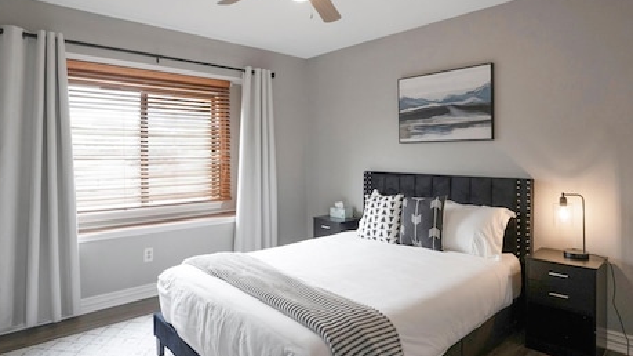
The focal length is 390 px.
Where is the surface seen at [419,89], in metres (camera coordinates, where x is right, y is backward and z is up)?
(0.99, -3.61, 0.85)

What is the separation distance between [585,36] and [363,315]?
2450 millimetres

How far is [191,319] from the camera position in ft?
7.36

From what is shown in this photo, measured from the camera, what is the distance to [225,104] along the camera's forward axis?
4.45 metres

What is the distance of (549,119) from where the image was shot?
9.17 ft

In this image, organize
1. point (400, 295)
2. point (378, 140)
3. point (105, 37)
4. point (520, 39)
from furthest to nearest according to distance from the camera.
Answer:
point (378, 140), point (105, 37), point (520, 39), point (400, 295)

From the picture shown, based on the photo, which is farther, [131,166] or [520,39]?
[131,166]

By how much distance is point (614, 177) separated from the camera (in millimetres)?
2518

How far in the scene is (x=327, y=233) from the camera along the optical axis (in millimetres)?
4254

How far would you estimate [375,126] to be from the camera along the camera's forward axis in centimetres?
411

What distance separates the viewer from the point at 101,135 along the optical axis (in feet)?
12.2

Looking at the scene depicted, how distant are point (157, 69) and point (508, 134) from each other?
3.23m

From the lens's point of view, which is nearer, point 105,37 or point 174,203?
point 105,37

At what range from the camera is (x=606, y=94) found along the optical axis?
2502 millimetres

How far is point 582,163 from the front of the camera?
2.65 m

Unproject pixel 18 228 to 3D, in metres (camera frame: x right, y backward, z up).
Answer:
(-2.25, -3.15, -0.37)

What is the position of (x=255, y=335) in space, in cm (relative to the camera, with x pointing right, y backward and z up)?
(-26, -179, -69)

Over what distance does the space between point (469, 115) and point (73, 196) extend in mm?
3346

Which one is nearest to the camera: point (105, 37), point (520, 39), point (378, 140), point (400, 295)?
point (400, 295)

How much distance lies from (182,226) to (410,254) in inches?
92.6

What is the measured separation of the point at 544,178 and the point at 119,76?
3821mm

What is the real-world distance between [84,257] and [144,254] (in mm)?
480

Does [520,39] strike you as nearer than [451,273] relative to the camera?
No
